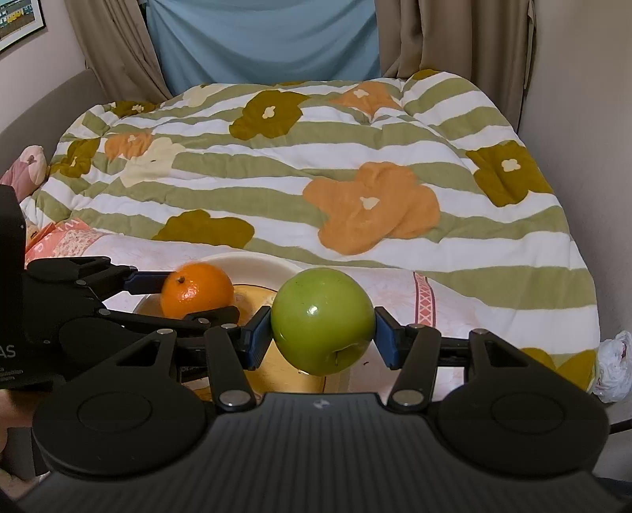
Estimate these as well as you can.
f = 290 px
distance from camera to point (350, 225)	55.4 centimetres.
distance from camera to the green apple seen at (322, 319)	11.6 centimetres.
point (93, 85)-point (431, 194) closer to camera	Point (431, 194).
point (341, 150) range from camera	67.5 centimetres.
point (167, 238) camera depth	60.4 centimetres.
dist the green apple seen at (322, 319) to point (359, 321)	1.6 centimetres.
